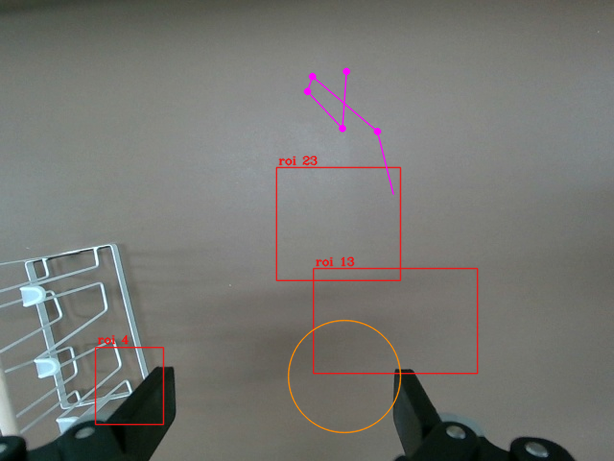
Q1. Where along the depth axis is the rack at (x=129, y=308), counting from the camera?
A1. 54.6 centimetres

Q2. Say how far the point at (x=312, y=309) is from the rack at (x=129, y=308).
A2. 26.9 centimetres

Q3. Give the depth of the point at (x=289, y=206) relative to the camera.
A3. 53.4 centimetres

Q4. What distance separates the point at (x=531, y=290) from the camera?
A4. 54.3 centimetres

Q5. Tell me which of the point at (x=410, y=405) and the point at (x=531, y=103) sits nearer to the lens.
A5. the point at (x=410, y=405)

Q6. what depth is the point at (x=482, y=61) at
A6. 51.6 centimetres

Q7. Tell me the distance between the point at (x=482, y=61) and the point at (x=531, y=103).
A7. 9.1 centimetres

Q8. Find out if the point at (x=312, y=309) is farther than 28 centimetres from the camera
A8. yes

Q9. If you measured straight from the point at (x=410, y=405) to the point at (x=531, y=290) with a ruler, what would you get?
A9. 51.3 centimetres

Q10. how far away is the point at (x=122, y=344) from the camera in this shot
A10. 55.3 centimetres

